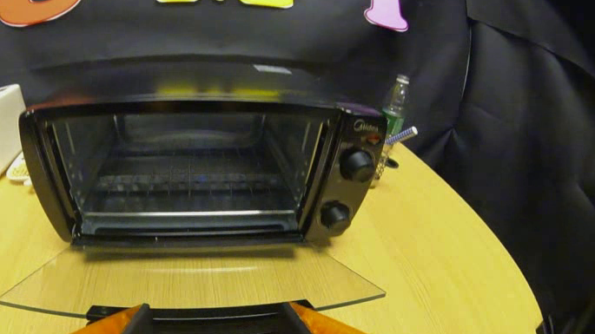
Prompt: Next: the dark handle at x=205, y=328 or the black electric oven at x=188, y=167, which is closer to the camera?
Response: The dark handle.

Prompt: Which of these two is further from the camera: the bottle at x=396, y=102, the point at x=227, y=144?
Response: The bottle at x=396, y=102.

Prompt: Guess how far the point at x=16, y=208 is from the lens. [m]
Response: 0.23m.

